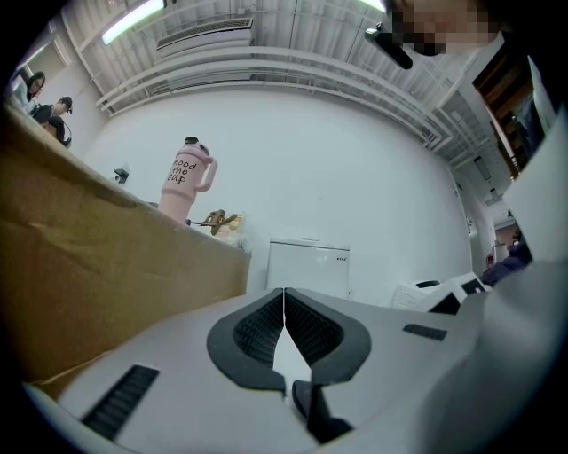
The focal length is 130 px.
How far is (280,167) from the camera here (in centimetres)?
88.8

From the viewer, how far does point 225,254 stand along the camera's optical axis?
0.931 ft

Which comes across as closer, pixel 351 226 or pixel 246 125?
pixel 351 226

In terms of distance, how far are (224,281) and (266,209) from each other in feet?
1.806

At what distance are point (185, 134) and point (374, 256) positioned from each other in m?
1.822

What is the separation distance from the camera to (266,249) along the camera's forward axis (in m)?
0.732

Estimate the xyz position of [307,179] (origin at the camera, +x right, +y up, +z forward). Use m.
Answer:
(0.166, 0.314, 0.886)

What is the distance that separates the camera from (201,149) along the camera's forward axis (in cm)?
29.6

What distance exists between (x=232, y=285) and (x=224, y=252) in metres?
0.173

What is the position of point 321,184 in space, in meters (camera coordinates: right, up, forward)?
(0.266, 0.279, 0.888)

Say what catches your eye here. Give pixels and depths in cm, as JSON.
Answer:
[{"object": "cistern", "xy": [310, 266], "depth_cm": 52.3}]

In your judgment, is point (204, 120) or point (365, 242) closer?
point (365, 242)

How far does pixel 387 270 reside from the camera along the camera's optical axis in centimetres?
77.8

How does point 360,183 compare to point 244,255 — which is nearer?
point 244,255

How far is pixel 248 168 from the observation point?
2.817 feet

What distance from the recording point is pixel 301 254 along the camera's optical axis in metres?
0.532

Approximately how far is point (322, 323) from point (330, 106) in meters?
1.938

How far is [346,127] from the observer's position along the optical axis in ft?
3.714
